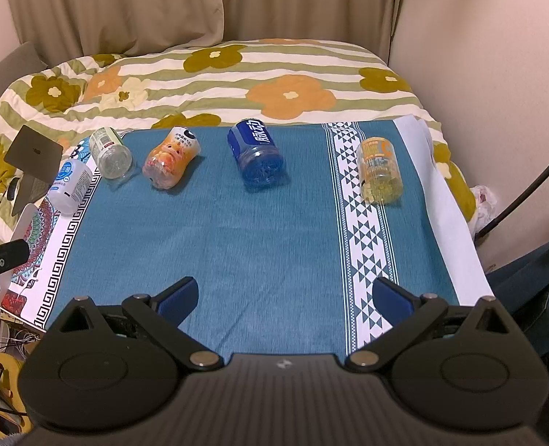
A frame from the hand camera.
> What margin of depth does the surface at column 421, row 190 have over the surface at column 311, row 333?
9.8 centimetres.
> Depth of the surface at column 145, row 13 from the viewer?
97.6 centimetres.
> Given the surface at column 372, row 81 and the surface at column 322, row 148, return the one farther from the camera.
The surface at column 372, row 81.
> For the log: distance between the surface at column 421, row 190 and the surface at column 372, row 81?
71.6 centimetres.
> Estimate the distance between the camera and the surface at column 242, row 76.
89.6 centimetres.
> How far is it from the surface at column 242, row 76 over to the surface at column 322, row 148?
66.3 centimetres.
